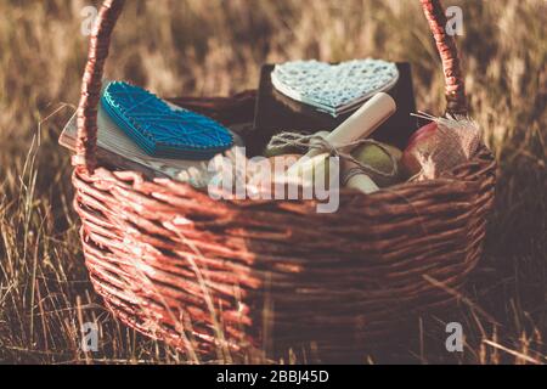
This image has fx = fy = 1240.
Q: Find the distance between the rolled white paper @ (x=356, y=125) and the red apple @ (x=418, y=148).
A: Estimated: 72mm.
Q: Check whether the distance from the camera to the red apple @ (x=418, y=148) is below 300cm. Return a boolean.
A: True
